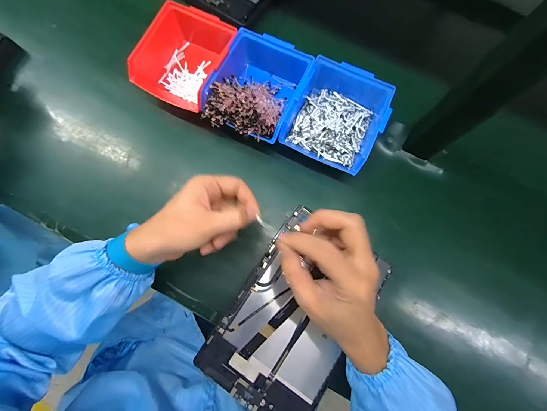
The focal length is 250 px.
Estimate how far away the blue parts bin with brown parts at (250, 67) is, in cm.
38.4
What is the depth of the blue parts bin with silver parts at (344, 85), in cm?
37.9
